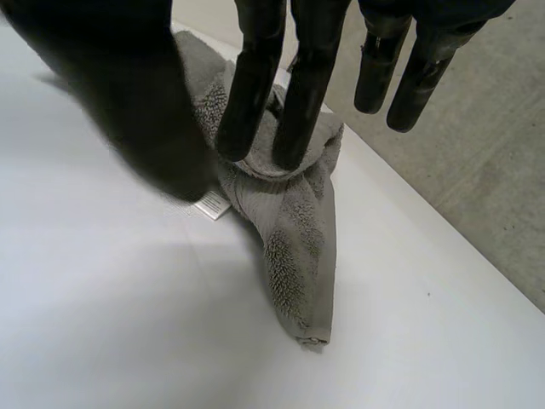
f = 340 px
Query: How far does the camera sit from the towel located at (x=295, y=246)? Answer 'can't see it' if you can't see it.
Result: Around 0.223 m.
